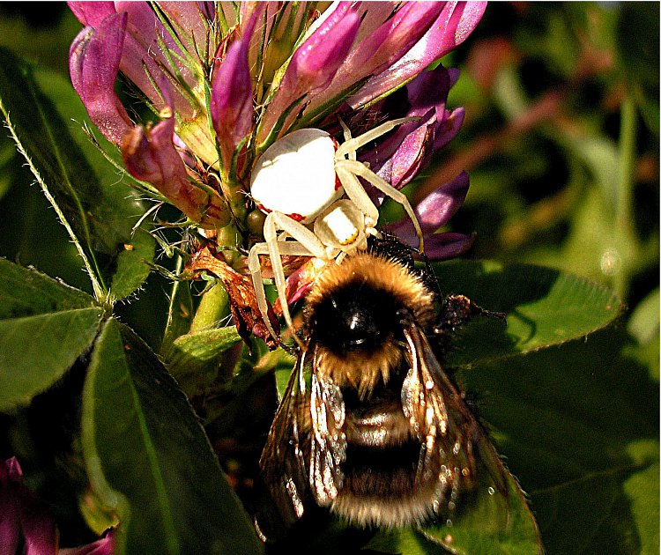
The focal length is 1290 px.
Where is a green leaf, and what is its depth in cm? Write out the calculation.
Location: (522, 308)
Endpoints: (442, 291), (620, 307)
Size in pixels = √((620 − 442)² + (307 − 291)²) = 179 px
Actual size ≈ 1.1 cm
Depth = focal length × actual size / size in pixels = 1290 × 1.1 / 179 = 7.9 cm
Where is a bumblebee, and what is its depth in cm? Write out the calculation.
Location: (375, 403)
Endpoints: (359, 524), (393, 244)
Size in pixels = √((393 − 359)² + (524 − 244)²) = 282 px
Actual size ≈ 1.5 cm
Depth = focal length × actual size / size in pixels = 1290 × 1.5 / 282 = 6.9 cm
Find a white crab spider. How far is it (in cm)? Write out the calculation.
Location: (316, 203)
Endpoints: (256, 298), (392, 120)
Size in pixels = √((392 − 256)² + (298 − 120)²) = 224 px
Actual size ≈ 1.1 cm
Depth = focal length × actual size / size in pixels = 1290 × 1.1 / 224 = 6.3 cm
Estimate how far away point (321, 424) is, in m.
0.066
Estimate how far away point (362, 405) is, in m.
0.067
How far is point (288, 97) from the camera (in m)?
0.066
